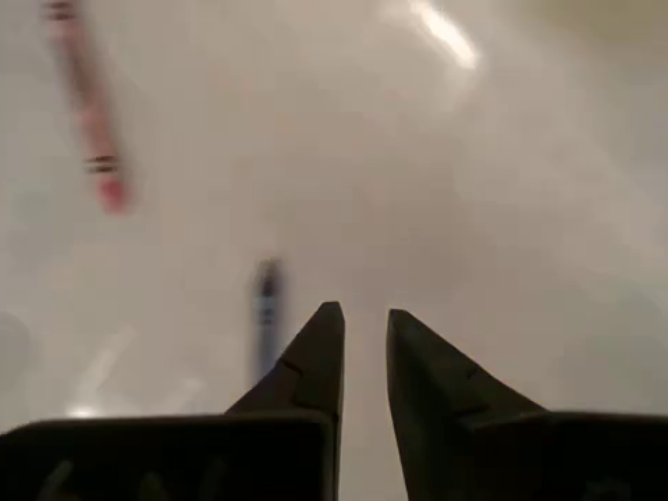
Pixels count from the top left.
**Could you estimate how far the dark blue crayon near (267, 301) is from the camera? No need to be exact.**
20 cm.

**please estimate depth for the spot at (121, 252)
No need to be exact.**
20 cm.

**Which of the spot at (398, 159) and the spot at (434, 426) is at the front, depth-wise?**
The spot at (434, 426).

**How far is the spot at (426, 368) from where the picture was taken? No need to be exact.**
7 cm.

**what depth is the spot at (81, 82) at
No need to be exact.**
20 cm.

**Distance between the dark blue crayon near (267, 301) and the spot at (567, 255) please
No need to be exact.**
12 cm.

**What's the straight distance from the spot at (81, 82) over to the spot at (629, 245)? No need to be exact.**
24 cm.

